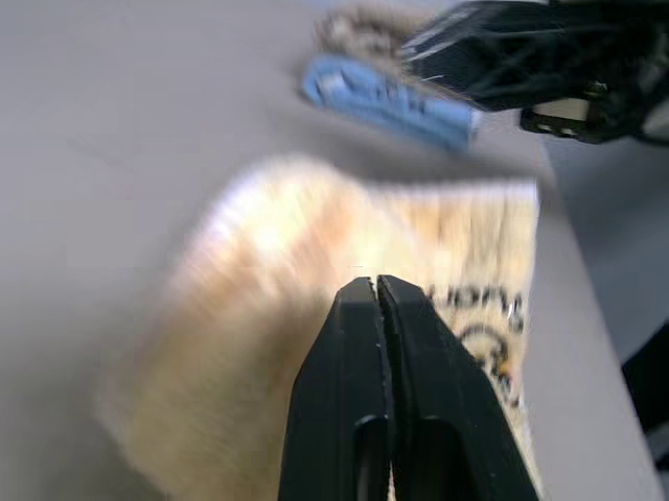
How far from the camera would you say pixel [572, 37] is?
About 12.4 cm.
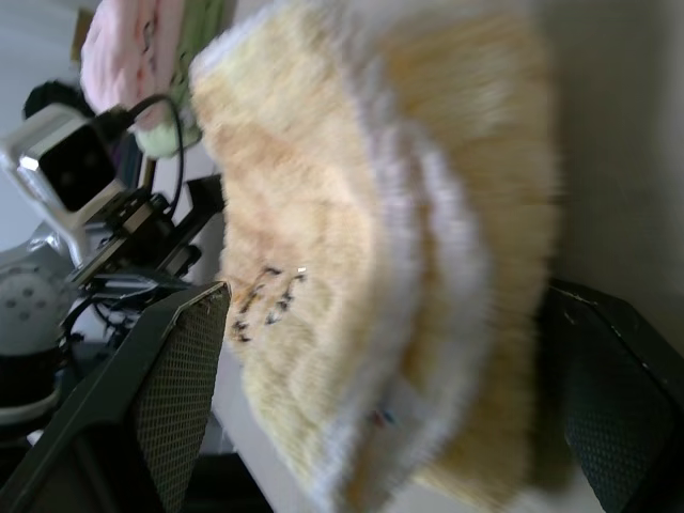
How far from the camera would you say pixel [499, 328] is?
About 7.6 cm.
